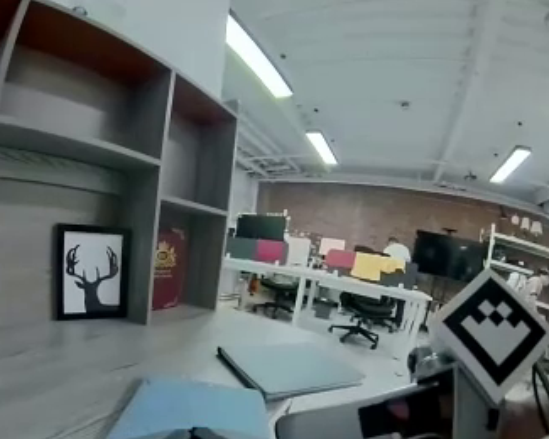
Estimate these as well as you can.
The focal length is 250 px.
Input: What's the camera depth reading for point column 316, row 211 in metres?
Output: 5.61 meters.
Input: closer to camera: point column 375, row 282 or point column 374, row 237?
Output: Point column 375, row 282.
Input: Quick one: depth of point column 347, row 303 in metres?
Output: 3.04 meters.
